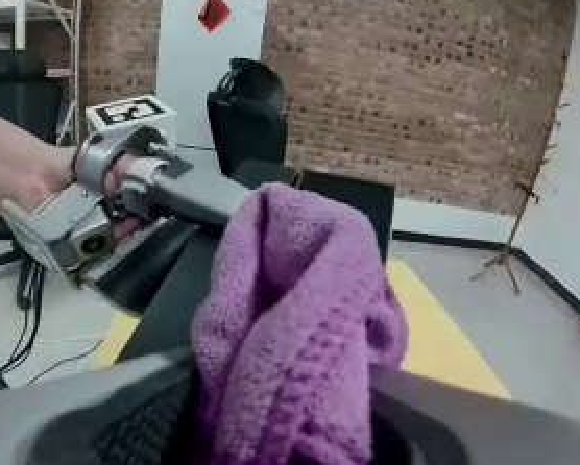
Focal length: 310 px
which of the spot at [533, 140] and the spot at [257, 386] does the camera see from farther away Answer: The spot at [533, 140] is more distant.
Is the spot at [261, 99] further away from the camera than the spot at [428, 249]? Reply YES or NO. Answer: NO
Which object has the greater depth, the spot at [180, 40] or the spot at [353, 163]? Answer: Probably the spot at [353, 163].
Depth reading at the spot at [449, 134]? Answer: Roughly 2.18 m.
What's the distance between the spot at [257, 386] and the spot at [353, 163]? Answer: Just about 2.27 m.
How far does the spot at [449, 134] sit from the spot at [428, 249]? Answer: Looks like 0.88 m.
